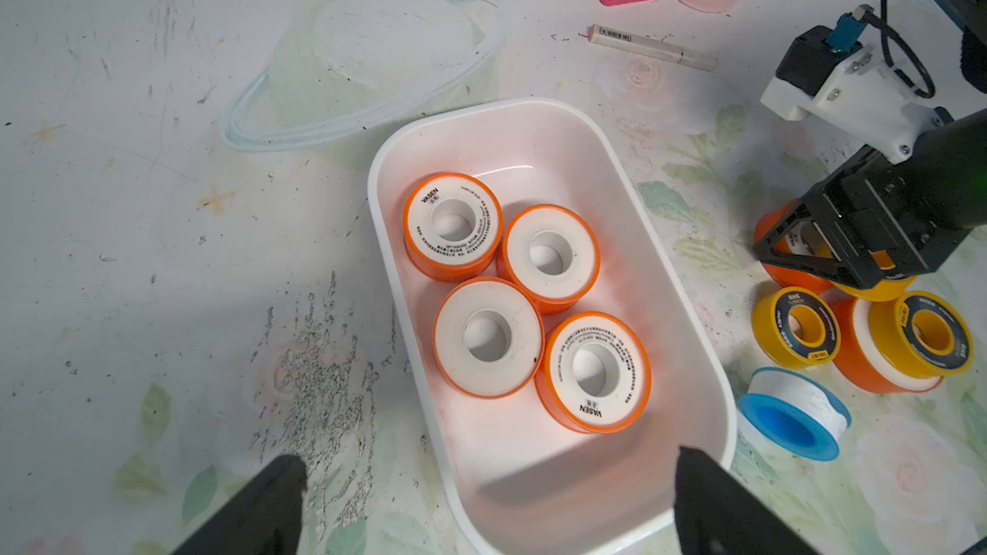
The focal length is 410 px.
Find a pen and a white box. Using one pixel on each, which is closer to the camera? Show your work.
Pen: pixel (650, 46), depth ≈ 40.0 cm
White box: pixel (548, 146), depth ≈ 31.9 cm
Depths: 31.9 < 40.0
Answer: white box
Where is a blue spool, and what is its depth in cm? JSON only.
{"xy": [792, 415], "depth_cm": 24.9}
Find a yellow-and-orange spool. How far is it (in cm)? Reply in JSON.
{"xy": [919, 336], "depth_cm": 29.6}
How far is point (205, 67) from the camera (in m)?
0.34
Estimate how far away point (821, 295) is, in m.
0.32
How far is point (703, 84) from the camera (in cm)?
40.3
